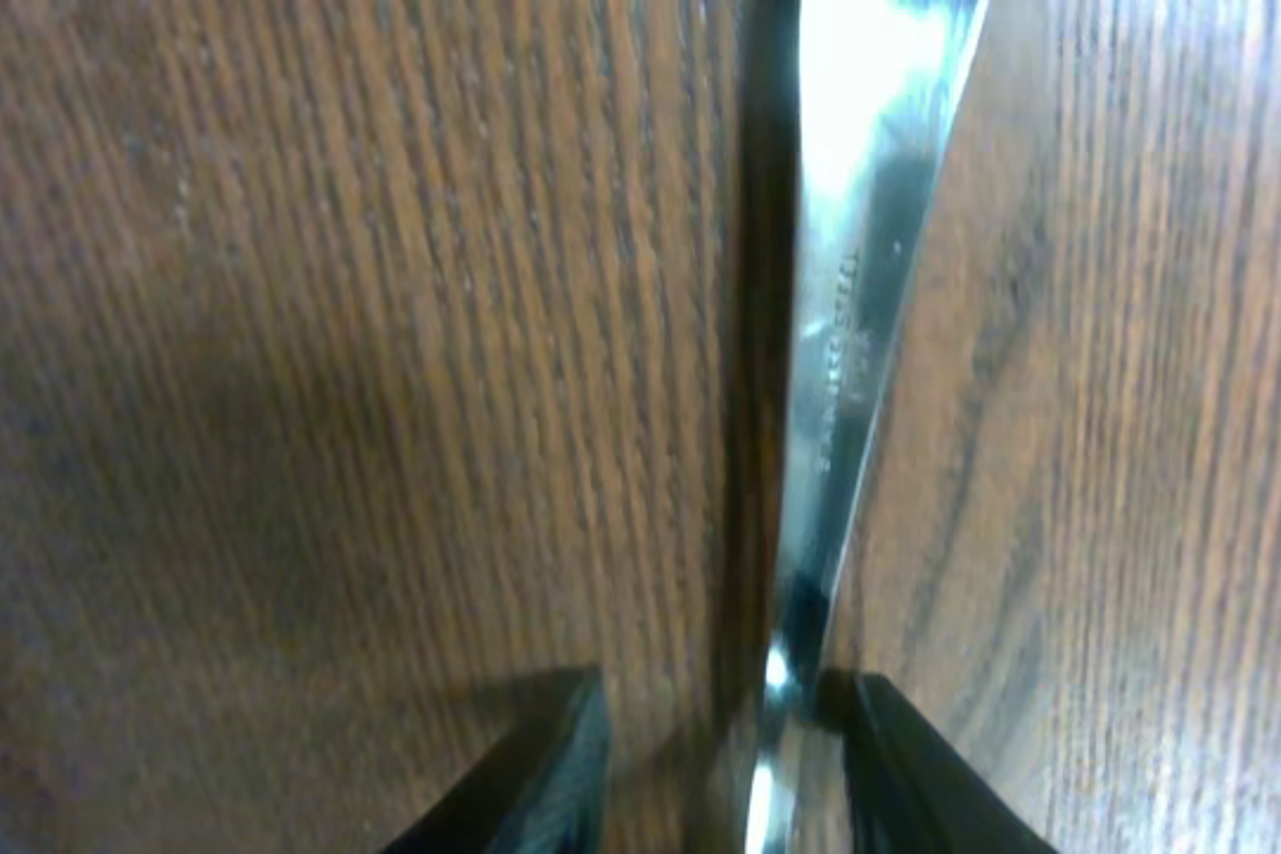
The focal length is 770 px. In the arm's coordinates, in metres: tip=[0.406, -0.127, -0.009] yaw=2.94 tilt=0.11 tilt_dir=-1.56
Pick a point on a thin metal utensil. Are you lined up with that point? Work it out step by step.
Thin metal utensil: pixel (886, 48)
Going straight down, the gripper lands at: (717, 701)
Error right in the picture ≈ 0.016 m
Error up in the picture ≈ 0.074 m
Picture right, in the arm's axes = (cos(yaw), sin(yaw)) = (cos(2.94), sin(2.94)) = (-0.980, 0.200)
Picture up, in the arm's axes = (-sin(yaw), cos(yaw)) = (-0.200, -0.980)
Move = error right · picture right + error up · picture up = 0.016 · (-0.980, 0.200) + 0.074 · (-0.200, -0.980) = (-0.030, -0.069) m
Target = tip + move = (0.406, -0.127) + (-0.030, -0.069) = (0.376, -0.196) m
Length of the move = √((-0.030)² + (-0.069)²) = 0.075 m
Lined up (within 0.02 m)? 0.075 ≥ 0.02, so no
